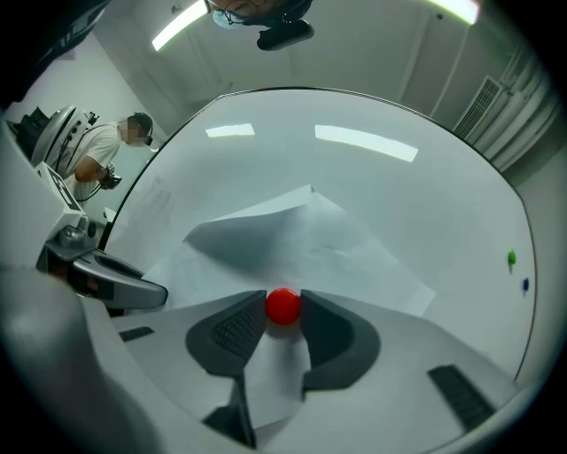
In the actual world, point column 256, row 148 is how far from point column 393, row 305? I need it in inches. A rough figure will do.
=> about 10 in
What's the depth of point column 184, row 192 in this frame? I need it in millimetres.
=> about 169 mm
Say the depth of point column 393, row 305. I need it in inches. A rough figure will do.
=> about 4 in
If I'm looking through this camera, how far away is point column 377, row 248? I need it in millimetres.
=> about 101 mm
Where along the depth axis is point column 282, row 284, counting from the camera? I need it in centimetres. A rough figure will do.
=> about 11 cm
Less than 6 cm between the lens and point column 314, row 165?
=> no
